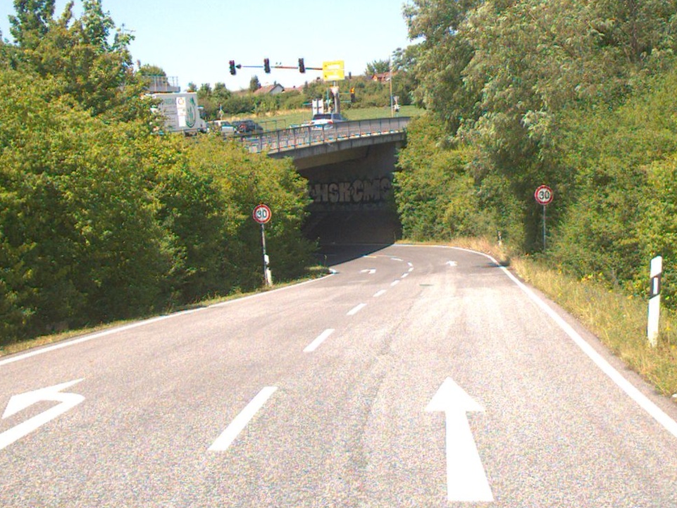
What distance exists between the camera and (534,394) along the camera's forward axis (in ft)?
33.3

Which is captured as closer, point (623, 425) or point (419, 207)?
point (623, 425)

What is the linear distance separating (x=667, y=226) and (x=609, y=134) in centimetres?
592

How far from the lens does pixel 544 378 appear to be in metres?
11.0

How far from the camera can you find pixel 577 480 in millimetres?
6729

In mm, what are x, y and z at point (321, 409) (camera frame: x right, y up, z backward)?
(-136, -1226, -9508)

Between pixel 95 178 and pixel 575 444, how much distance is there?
14.1 metres

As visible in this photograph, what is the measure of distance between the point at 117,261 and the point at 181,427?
15301mm

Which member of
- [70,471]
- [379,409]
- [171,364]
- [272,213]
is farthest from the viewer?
[272,213]

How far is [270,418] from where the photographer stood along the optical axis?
9.15 meters

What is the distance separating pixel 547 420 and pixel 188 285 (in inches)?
1057

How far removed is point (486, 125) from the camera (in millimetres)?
35110

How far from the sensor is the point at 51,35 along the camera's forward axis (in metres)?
33.1

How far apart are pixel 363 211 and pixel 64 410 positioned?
70251 millimetres

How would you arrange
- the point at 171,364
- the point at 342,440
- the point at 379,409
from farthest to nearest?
the point at 171,364 → the point at 379,409 → the point at 342,440

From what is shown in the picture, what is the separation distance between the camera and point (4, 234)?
723 inches

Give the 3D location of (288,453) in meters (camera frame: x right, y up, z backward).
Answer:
(-0.33, -1.26, -7.62)

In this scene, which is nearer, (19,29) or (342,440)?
(342,440)

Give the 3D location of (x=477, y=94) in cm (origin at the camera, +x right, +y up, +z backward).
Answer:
(446, 487, -3615)

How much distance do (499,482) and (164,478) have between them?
6.70 ft

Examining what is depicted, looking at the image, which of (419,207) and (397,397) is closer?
(397,397)

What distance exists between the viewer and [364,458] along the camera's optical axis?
7.55 metres

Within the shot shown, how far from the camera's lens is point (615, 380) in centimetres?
1076
